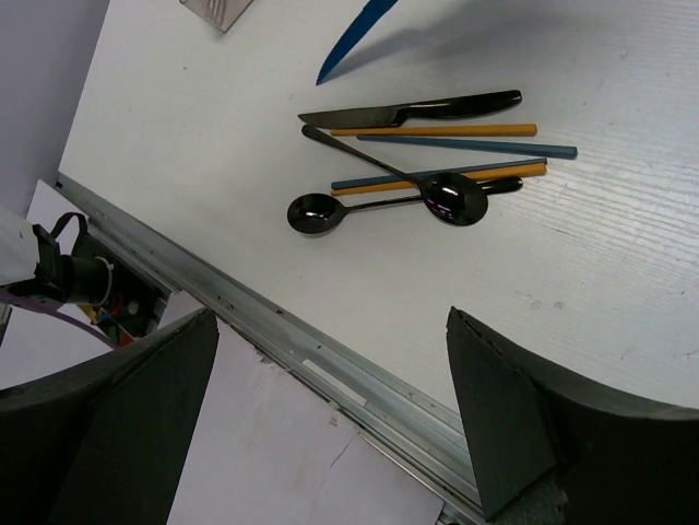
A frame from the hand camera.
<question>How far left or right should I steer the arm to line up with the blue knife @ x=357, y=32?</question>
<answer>right 0.4 inches</answer>
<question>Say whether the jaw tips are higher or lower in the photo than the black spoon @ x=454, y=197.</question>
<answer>lower</answer>
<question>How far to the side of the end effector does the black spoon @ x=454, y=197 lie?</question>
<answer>right 3.5 inches</answer>
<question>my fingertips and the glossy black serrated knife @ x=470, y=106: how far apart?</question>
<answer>10.4 inches</answer>
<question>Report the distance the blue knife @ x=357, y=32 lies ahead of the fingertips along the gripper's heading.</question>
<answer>12.4 inches</answer>
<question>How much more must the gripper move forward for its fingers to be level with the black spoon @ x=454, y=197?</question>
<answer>7.0 inches</answer>
